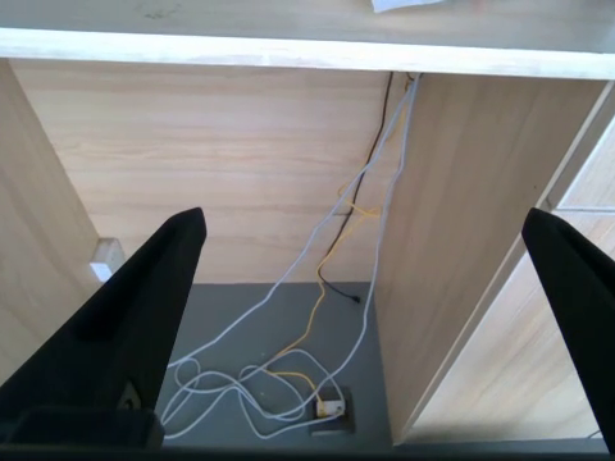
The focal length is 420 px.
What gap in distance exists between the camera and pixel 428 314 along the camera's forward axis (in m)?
0.801

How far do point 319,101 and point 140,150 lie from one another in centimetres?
44.4

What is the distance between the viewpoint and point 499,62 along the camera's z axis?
0.230m

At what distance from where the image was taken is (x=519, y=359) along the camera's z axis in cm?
65.6

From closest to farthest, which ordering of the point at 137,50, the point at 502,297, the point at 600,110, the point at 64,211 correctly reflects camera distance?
the point at 137,50, the point at 600,110, the point at 502,297, the point at 64,211

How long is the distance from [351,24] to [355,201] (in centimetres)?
89.6

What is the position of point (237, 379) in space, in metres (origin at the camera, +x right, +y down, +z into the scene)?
(-0.194, 0.423, 1.206)

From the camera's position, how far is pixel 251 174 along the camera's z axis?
42.64 inches

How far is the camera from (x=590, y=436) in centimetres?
93.7

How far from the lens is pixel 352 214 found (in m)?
1.176

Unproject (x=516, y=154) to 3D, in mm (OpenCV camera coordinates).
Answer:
(250, -90, 490)

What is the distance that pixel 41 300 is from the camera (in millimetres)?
982

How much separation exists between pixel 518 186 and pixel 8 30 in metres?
0.477

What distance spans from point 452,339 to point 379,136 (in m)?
0.506

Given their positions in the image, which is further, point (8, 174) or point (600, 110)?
point (8, 174)

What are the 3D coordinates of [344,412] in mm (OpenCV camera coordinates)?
(102, 500, 1144)

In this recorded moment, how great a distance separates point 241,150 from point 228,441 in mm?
747

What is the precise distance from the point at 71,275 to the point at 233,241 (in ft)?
1.372

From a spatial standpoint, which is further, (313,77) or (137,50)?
(313,77)

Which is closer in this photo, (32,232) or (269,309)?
(32,232)

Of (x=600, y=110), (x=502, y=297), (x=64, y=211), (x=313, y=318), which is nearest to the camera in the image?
(x=600, y=110)

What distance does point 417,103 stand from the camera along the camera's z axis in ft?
2.860

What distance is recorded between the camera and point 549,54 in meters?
0.229
